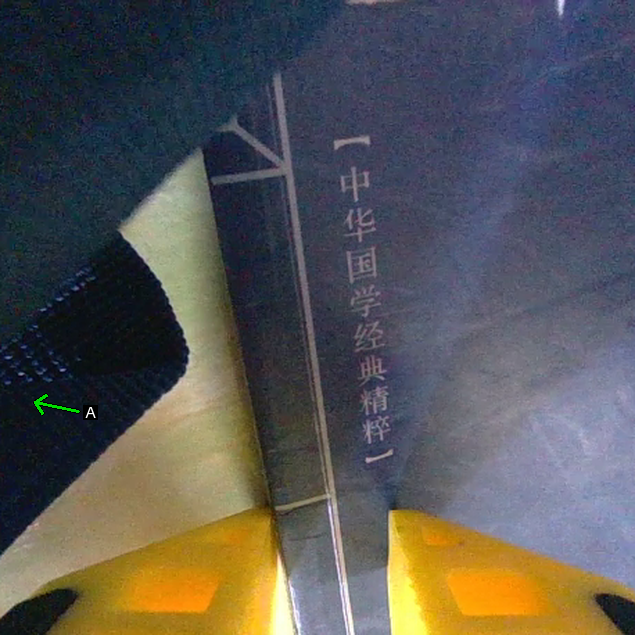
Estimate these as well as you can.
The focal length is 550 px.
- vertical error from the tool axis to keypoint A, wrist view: Up 4 centimetres
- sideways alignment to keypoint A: Left 3 centimetres
